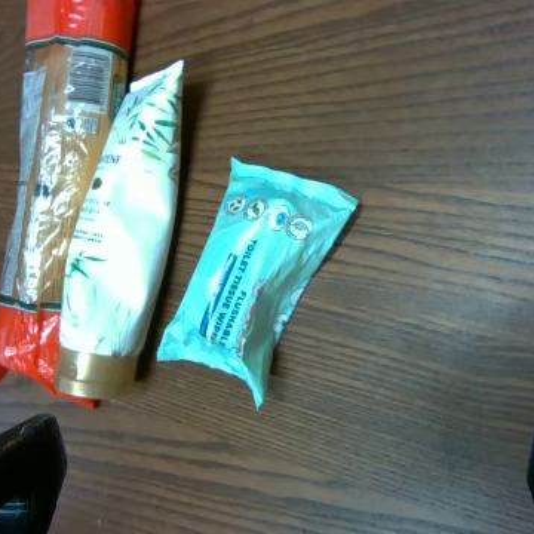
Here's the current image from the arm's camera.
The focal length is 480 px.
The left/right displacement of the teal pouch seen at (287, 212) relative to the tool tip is 5 mm left.
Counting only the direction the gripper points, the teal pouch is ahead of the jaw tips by 176 mm.
